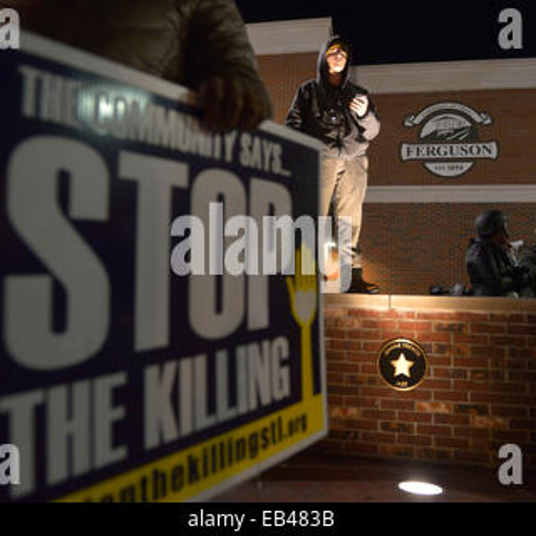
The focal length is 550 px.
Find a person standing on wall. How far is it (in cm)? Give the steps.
Position in the image: (342, 143)
Edge pixels: (329, 39), (359, 290)
Size in the image = √((359 − 329)² + (290 − 39)²) = 253 px
Actual size ≈ 158.8 cm
Depth = focal length × actual size / size in the image = 550 × 158.8 / 253 = 345.2 cm
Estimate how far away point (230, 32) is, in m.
1.796
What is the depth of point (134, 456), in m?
1.550
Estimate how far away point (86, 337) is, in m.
1.523
